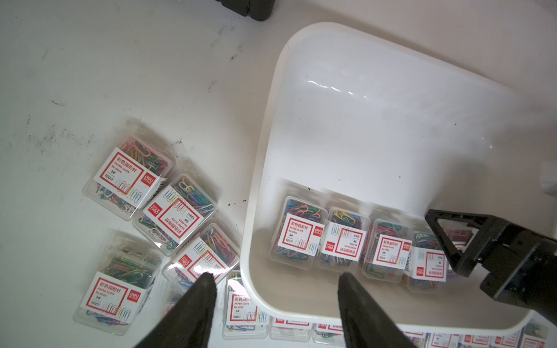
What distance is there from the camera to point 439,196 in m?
0.273

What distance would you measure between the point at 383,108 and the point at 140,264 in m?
0.330

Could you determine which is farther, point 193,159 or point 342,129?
point 342,129

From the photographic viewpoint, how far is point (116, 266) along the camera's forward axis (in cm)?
19.4

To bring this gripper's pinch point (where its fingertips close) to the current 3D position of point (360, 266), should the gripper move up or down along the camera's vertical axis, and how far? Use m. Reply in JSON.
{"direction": "down", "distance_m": 0.055}

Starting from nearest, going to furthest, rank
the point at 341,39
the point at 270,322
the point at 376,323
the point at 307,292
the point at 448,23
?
the point at 376,323 < the point at 341,39 < the point at 307,292 < the point at 270,322 < the point at 448,23

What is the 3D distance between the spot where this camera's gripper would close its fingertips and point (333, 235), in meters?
0.144

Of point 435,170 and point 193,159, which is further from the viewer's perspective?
point 435,170

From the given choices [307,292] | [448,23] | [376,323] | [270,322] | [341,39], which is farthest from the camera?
[448,23]

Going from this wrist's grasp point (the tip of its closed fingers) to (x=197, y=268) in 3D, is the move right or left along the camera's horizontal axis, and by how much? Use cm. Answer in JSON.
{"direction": "left", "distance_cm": 8.4}

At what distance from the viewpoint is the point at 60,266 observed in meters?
0.202

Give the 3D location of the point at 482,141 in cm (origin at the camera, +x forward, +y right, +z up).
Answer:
(27.9, 29.5, 4.4)

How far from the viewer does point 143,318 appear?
216mm

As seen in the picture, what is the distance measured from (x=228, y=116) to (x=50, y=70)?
176 millimetres

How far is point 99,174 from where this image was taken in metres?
0.183

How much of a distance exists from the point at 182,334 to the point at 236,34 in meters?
0.254

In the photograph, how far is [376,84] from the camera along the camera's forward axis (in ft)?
0.754

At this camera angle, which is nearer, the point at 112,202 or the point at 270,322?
the point at 112,202

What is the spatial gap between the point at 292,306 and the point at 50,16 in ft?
1.153

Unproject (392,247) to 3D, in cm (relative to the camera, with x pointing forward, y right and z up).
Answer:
(23.7, 14.0, -8.5)

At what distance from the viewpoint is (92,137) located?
202mm

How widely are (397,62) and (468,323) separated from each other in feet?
0.941

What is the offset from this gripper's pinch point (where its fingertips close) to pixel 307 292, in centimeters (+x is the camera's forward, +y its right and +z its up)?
(10.6, 3.1, -6.5)

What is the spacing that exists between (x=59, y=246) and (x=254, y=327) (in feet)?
0.726

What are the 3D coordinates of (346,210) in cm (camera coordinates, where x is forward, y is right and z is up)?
(23.2, 8.2, -4.2)

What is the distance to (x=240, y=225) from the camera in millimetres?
232

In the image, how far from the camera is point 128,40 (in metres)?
0.204
